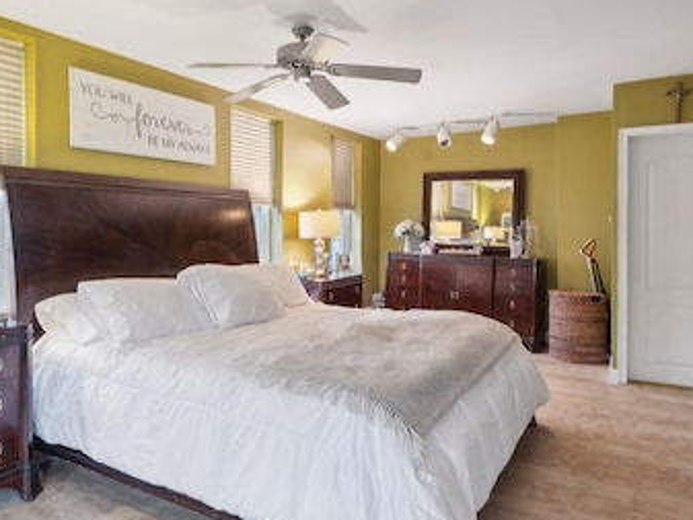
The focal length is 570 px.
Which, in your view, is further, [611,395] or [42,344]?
[611,395]

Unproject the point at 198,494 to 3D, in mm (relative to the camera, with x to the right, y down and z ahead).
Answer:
(-619, 959, 2369)

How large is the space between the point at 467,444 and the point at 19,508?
2076mm

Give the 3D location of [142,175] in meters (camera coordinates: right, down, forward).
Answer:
(-1.49, -0.61, 4.02)

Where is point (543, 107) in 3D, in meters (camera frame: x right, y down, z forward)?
(1.92, -1.51, 5.76)

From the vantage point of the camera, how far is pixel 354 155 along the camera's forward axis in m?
6.85

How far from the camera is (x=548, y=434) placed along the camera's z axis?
3.75m

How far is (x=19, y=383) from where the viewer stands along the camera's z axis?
2697 millimetres

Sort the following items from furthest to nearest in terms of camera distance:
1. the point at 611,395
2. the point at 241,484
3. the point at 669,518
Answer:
the point at 611,395, the point at 669,518, the point at 241,484

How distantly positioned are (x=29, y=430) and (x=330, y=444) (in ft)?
5.49

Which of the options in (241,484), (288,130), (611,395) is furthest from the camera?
(288,130)

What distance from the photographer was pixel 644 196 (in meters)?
4.92

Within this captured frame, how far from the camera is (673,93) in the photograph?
4635 millimetres

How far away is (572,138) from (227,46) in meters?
4.00

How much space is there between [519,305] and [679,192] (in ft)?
6.42

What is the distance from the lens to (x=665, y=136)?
4813mm

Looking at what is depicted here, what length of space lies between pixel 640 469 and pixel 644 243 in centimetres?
229

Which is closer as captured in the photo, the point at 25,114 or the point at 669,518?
the point at 669,518

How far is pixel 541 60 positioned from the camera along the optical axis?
13.7ft

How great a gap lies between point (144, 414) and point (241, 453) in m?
0.57

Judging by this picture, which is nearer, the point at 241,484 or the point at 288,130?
the point at 241,484

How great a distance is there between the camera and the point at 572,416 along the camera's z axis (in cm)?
413

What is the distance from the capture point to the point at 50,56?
11.0 ft
